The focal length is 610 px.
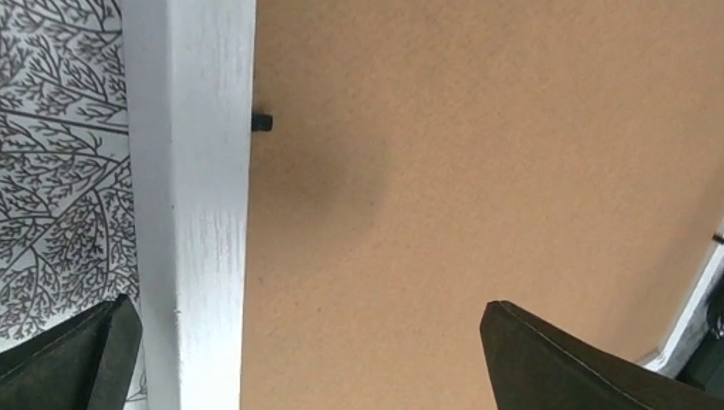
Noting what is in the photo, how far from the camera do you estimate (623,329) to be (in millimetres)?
365

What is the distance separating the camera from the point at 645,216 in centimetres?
29.9

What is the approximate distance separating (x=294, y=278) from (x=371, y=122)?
1.81 inches

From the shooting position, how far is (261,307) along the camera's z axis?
6.29 inches

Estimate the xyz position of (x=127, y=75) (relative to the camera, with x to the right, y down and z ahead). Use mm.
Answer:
(-51, -28, 129)

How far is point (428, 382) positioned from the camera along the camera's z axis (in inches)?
9.39

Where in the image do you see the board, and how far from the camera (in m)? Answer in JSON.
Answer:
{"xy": [506, 97], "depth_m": 0.185}

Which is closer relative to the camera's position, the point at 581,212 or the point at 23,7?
the point at 23,7

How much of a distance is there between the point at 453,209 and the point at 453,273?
0.029m

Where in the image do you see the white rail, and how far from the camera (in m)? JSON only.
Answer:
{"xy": [195, 169], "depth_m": 0.123}

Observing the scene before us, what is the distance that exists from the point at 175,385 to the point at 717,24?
24.3 cm

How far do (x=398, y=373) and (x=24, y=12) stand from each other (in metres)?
0.166

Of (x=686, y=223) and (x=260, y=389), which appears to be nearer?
(x=260, y=389)

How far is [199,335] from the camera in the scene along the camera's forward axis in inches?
5.58

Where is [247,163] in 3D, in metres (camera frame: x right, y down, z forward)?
(-0.024, -0.009, 0.128)

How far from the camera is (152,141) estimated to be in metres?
0.125

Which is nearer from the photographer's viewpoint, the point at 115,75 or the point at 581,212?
the point at 115,75

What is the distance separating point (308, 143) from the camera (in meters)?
0.145

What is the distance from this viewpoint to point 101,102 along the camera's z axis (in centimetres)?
13.0
